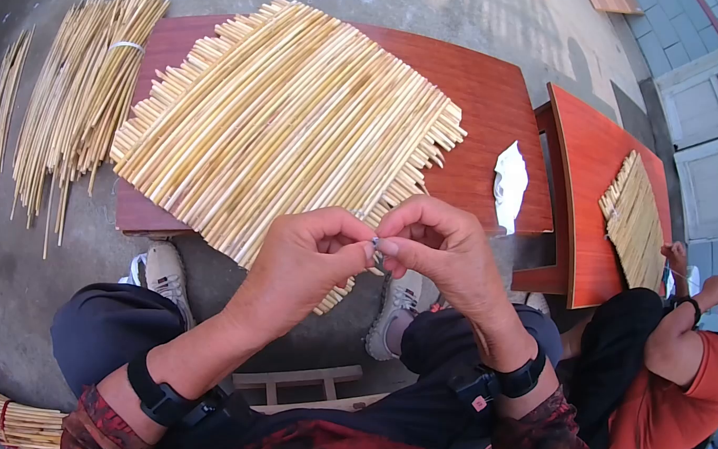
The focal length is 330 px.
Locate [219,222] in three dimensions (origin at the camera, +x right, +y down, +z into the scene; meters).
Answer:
(-0.208, -0.005, 0.454)

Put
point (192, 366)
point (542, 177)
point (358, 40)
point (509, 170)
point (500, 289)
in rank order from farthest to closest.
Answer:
point (542, 177) → point (509, 170) → point (358, 40) → point (500, 289) → point (192, 366)

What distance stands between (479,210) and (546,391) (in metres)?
0.416

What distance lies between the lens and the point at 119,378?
0.173 m

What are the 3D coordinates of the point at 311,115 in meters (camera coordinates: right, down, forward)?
(-0.076, -0.184, 0.519)

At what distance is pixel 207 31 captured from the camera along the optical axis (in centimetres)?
49.0

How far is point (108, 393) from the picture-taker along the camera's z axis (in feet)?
0.545

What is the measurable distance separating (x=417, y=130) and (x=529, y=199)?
1.060 ft

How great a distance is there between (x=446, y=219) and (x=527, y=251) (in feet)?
2.637

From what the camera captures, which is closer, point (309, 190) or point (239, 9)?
point (309, 190)

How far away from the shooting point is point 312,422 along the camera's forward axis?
1.041 ft

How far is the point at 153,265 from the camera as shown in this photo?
0.563 m

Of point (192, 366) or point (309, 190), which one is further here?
point (309, 190)

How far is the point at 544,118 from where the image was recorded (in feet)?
2.413

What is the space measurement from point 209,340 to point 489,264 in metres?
0.209

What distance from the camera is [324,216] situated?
0.228 metres

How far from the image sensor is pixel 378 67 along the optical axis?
1.864 ft

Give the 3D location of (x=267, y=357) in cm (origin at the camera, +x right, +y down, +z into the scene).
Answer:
(-19.5, 29.1, 64.9)

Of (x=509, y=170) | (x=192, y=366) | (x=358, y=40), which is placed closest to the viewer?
(x=192, y=366)

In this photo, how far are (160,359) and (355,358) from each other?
56.8 centimetres

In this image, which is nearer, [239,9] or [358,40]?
[358,40]

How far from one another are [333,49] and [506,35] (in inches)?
34.49

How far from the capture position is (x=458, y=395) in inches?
10.53
